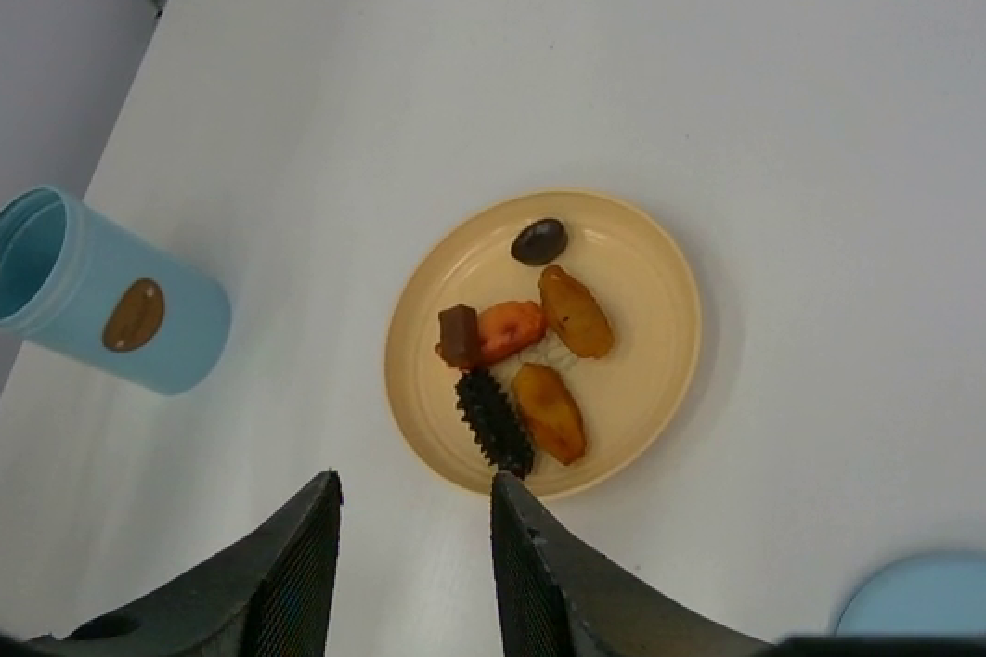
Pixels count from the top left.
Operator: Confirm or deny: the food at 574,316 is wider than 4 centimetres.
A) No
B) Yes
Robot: A)
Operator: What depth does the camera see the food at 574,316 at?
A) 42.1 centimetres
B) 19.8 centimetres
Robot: A)
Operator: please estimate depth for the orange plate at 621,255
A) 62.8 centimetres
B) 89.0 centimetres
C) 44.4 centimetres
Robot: C)
